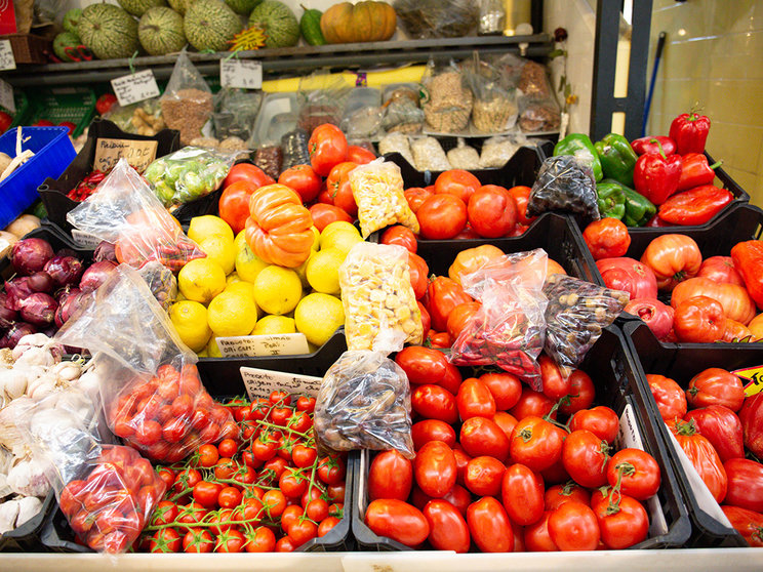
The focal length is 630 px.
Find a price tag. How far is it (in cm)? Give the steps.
Pixel: (263, 345)
Endpoints: (217, 346), (307, 343)
Span in the image = √((307 - 217)² + (346 - 343)²) = 90 px
Actual span ≈ 13.1 cm
Distance = focal length × actual span / span in the image = 630 × 13.1 / 90 = 91.7 cm
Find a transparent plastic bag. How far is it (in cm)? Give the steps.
Pixel: (145, 371)
Endpoints: (97, 289), (192, 449)
Span in the image = √((192 - 97)² + (449 - 289)²) = 186 px
Actual span ≈ 24.5 cm
Distance = focal length × actual span / span in the image = 630 × 24.5 / 186 = 83.0 cm
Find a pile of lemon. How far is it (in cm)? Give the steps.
Pixel: (257, 289)
Endpoints: (171, 305), (337, 279)
Span in the image = √((337 - 171)² + (305 - 279)²) = 168 px
Actual span ≈ 25.5 cm
Distance = focal length × actual span / span in the image = 630 × 25.5 / 168 = 95.6 cm
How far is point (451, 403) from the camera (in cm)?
81.6
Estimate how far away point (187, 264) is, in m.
0.97
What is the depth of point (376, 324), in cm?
84.0
